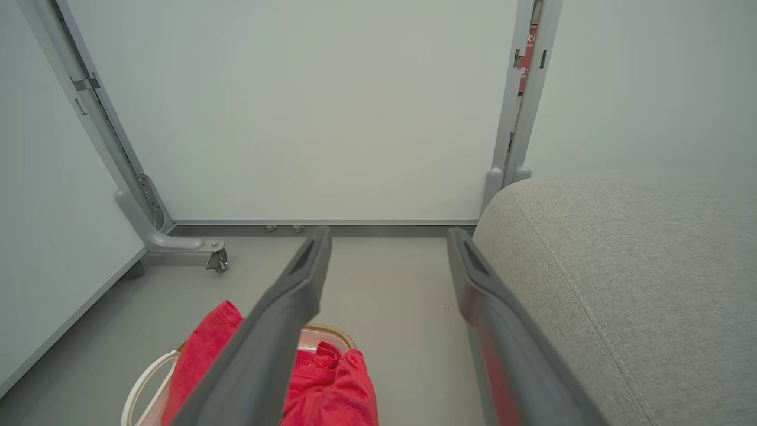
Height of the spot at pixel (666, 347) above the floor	338 millimeters
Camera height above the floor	556 millimeters
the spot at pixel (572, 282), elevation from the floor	324 millimeters
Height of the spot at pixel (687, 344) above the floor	343 millimeters
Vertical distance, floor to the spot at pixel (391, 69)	462 millimeters
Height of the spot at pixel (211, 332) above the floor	164 millimeters
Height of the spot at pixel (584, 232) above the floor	340 millimeters
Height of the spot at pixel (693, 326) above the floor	346 millimeters
